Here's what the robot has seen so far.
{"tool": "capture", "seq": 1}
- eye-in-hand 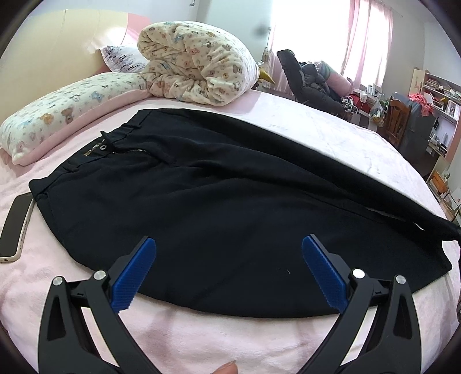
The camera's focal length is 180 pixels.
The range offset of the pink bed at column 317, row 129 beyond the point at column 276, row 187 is 351 mm.
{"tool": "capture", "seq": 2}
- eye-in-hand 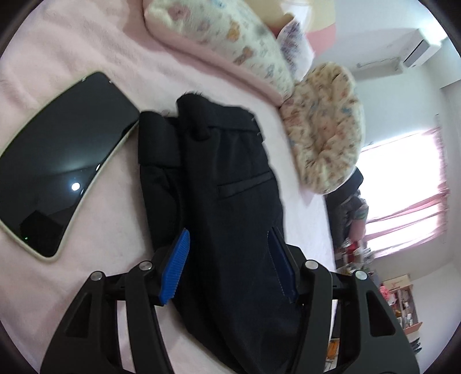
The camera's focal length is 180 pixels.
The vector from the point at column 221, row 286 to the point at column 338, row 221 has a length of 1722 mm.
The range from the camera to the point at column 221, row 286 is 126 mm.
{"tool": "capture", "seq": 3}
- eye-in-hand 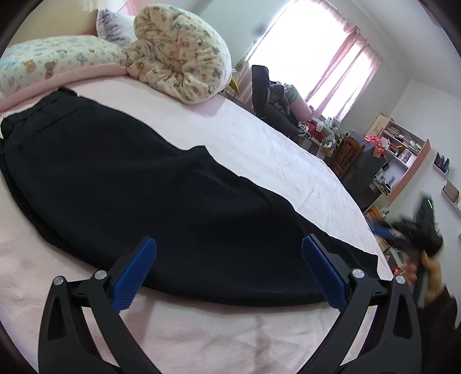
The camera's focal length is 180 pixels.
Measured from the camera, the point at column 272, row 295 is 165 mm away.
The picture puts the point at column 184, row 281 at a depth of 135 mm.
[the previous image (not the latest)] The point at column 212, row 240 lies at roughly 131 mm from the camera.
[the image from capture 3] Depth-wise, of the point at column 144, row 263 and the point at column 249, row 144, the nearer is the point at column 144, row 263.
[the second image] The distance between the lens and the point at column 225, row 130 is 179 mm.
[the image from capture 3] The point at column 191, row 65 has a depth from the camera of 511 mm.
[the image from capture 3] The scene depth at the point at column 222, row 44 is 570 mm.
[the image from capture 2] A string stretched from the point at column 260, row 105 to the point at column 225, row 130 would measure 325 mm.
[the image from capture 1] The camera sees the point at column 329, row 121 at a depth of 807 mm.
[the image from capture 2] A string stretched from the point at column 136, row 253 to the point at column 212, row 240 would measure 59 mm.
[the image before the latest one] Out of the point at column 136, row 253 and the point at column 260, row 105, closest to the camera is the point at column 136, row 253.
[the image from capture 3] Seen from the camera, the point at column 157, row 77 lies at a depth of 514 mm.
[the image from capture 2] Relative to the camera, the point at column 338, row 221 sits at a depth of 1464 mm.
